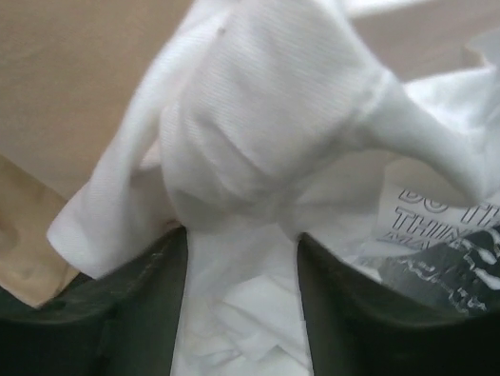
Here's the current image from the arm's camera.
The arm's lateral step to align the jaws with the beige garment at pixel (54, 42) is 49 mm left.
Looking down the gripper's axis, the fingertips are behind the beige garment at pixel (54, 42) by 12 mm.
